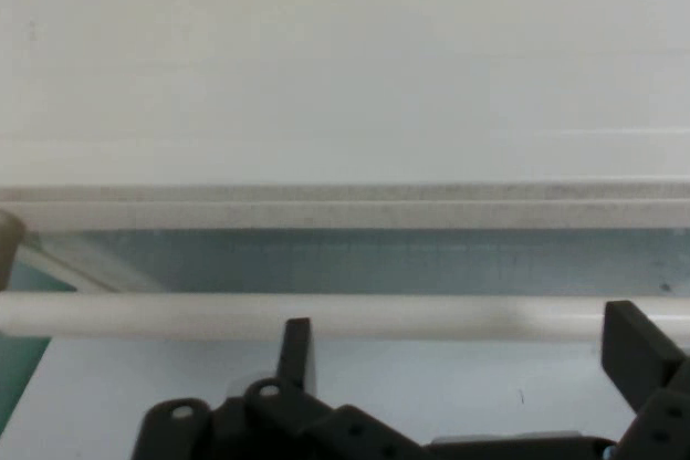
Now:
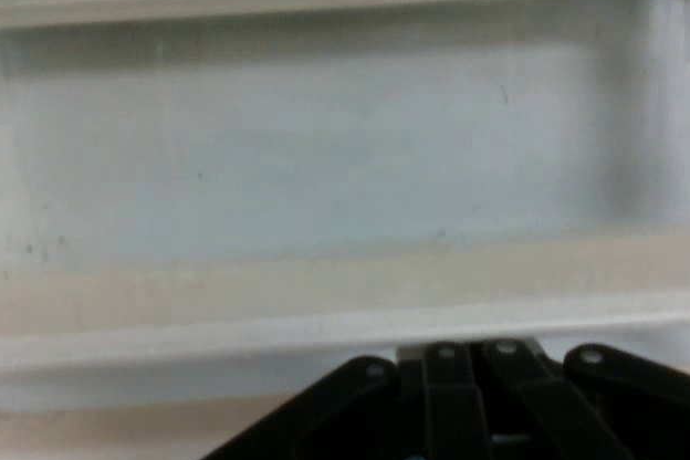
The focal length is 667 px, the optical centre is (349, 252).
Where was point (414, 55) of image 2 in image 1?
[459, 367]
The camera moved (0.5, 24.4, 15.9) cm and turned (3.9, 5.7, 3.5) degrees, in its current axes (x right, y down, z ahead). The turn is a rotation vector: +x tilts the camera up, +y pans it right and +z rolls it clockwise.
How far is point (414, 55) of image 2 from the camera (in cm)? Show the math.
Same point in image 1: (459, 367)
Lens distortion: small
With the camera's turn undone = (459, 367) rotated by (-3.9, -5.7, -3.5) degrees = (401, 408)
Parallax in y = 408 − 55 = 353 px
Pixels from centre = 408 − 252 = 156 px
Depth = (focal length × move down − pixels from centre × move ahead) / parallax = (667 × 24.4 − 156 × 15.9) / 353 = (16274.8 − 2480.4) / 353 = 13794.4 / 353 = 39.1 cm
